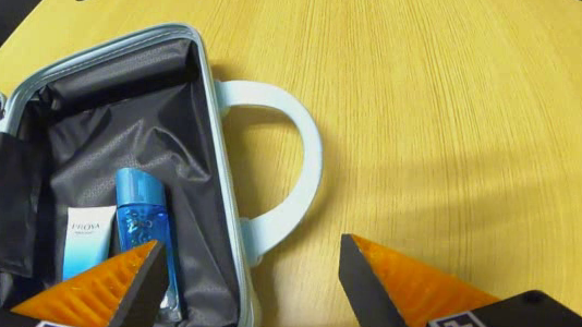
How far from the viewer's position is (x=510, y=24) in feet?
1.190

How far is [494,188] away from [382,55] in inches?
7.85

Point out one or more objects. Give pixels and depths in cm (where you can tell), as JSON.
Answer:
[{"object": "tube", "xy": [87, 241], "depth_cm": 25.2}, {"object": "open case", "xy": [96, 178], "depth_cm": 29.5}, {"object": "white handle", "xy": [292, 167]}, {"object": "blue bottle", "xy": [145, 221], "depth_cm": 24.4}]

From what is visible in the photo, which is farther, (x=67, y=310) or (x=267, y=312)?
(x=267, y=312)

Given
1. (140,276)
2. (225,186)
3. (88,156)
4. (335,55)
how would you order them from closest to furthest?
(140,276), (225,186), (88,156), (335,55)

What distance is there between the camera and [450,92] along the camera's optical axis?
32.6 cm

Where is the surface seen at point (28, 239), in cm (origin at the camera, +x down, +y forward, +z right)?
(8.8, 23.4, -21.8)

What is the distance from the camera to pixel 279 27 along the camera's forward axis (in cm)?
39.7

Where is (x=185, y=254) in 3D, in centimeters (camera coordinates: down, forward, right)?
(8.1, 25.1, -7.7)

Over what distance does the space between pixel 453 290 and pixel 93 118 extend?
1.226ft

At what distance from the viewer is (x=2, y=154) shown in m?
0.243

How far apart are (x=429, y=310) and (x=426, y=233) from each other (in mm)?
186

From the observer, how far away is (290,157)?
31.5 cm

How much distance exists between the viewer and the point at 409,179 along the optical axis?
0.291 m

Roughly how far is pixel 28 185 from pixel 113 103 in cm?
14.1

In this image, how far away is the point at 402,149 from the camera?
30.5 cm

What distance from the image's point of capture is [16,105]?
0.931 feet
